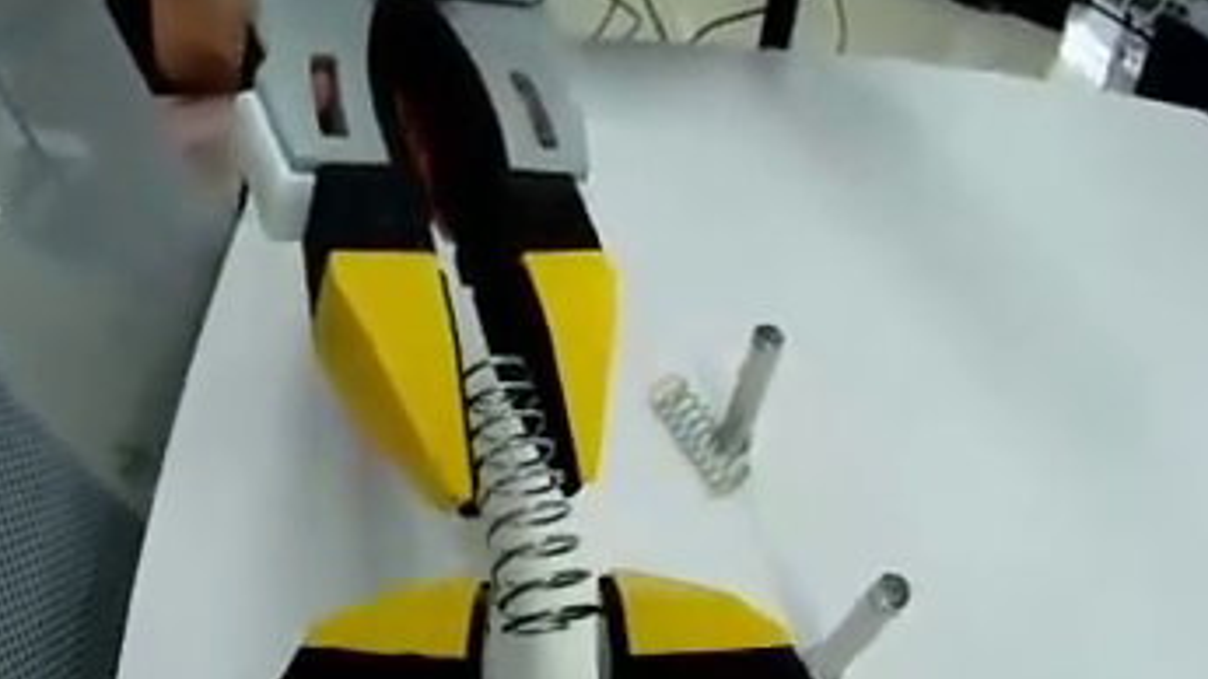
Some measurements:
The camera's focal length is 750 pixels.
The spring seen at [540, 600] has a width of 15 millimetres.
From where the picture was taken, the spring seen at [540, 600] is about 112 millimetres away.
